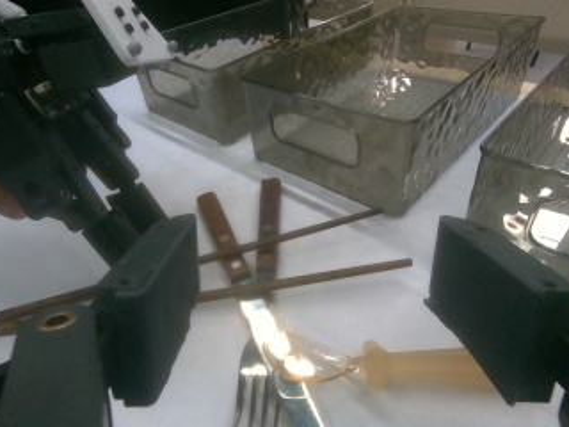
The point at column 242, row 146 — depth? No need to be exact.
The point at column 242, row 146 appears at a camera distance of 0.38 m.
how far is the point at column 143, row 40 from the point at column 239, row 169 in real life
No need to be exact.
The direct distance between the point at column 239, row 169 and the point at column 143, row 40 works out to 0.18 m.
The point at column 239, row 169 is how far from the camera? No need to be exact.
The picture puts the point at column 239, row 169 at a depth of 0.35 m.
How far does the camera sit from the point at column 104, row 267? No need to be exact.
The point at column 104, row 267 is at a depth of 0.26 m.
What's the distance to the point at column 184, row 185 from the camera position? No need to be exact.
From the viewpoint of this photo, the point at column 184, row 185 is 0.34 m away.
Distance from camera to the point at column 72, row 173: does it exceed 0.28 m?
Nope
